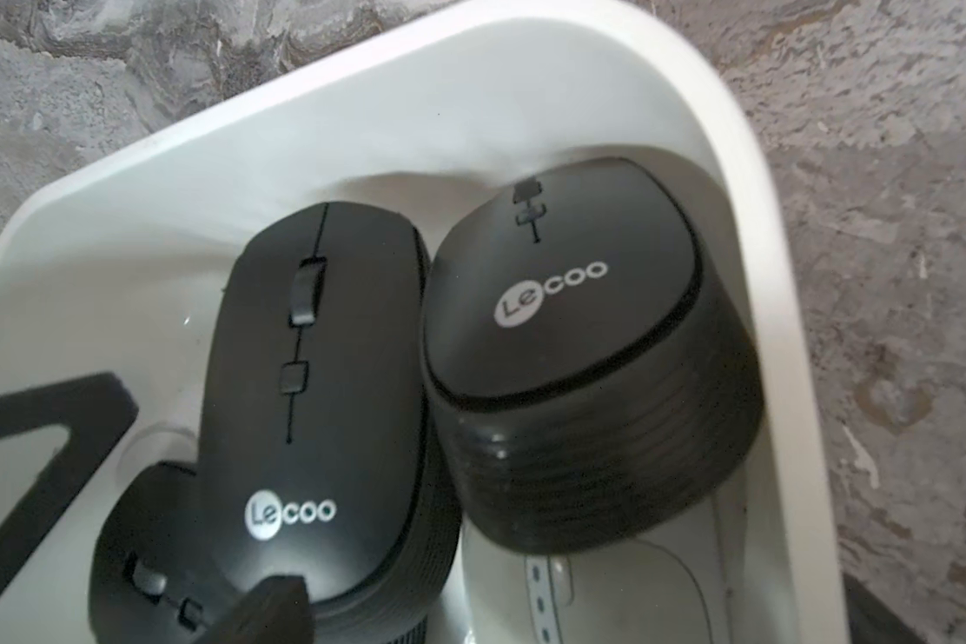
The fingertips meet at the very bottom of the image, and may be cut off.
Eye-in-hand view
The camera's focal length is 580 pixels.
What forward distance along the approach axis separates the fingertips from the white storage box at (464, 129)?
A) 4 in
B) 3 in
B) 3 in
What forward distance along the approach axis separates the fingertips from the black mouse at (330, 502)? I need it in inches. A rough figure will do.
1 in
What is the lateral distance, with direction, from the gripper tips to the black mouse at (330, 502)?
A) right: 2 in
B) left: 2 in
B) left: 2 in
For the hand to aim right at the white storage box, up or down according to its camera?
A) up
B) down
A) up
